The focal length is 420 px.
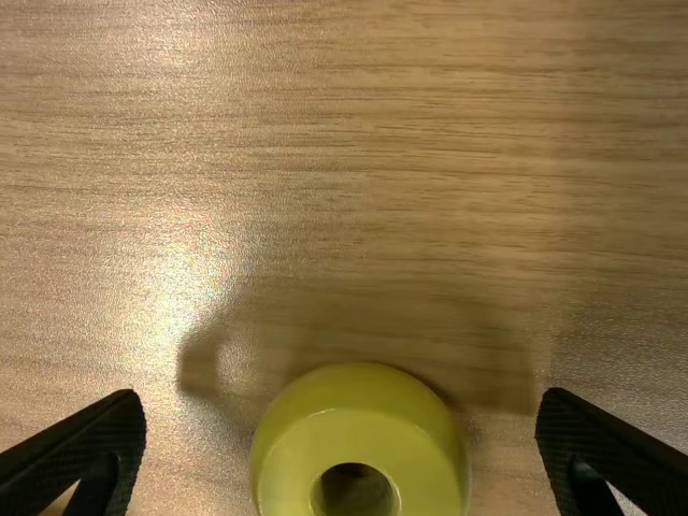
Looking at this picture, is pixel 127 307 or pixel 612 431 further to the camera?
pixel 127 307

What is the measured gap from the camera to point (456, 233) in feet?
0.31

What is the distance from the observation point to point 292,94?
0.302ft

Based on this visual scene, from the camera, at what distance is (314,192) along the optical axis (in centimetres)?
9.5

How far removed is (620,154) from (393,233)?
0.166 feet

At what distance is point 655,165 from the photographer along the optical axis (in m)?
0.09

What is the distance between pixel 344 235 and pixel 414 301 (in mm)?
22

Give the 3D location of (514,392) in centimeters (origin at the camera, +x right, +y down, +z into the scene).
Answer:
(4.2, 3.2, 9.8)

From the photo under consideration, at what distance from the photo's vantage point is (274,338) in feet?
0.33

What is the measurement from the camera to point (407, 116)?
3.56 inches

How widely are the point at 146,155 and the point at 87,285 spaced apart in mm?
37

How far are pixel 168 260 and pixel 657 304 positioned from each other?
0.11m

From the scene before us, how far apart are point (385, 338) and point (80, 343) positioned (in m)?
0.08

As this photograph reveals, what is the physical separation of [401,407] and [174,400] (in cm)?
6.1

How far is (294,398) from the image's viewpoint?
89mm

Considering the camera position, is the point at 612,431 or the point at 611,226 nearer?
the point at 612,431

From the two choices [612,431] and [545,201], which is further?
[545,201]

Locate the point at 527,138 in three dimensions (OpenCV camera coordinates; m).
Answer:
(0.041, -0.026, 0.089)

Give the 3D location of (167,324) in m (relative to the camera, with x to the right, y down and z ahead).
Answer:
(-0.042, 0.016, 0.104)

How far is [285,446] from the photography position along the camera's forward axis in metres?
0.08

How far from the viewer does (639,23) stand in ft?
0.27
